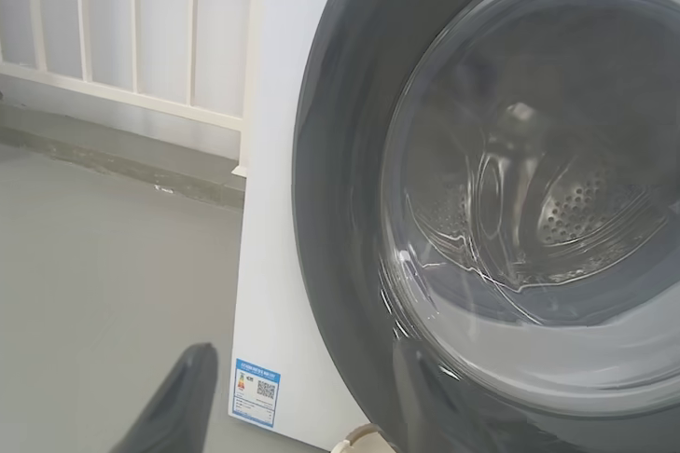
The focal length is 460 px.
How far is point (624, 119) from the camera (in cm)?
39.4
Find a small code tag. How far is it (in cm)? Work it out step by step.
Position in the image: (257, 382)
Opposite edges: (233, 390), (277, 396)
Apparent span = √((277 − 233)² + (396 − 390)²) = 44 px
Actual span ≈ 6.5 cm
Depth = focal length × actual span / apparent span = 460 × 6.5 / 44 = 68.0 cm
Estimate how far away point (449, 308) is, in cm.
50.8
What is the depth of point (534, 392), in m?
0.502
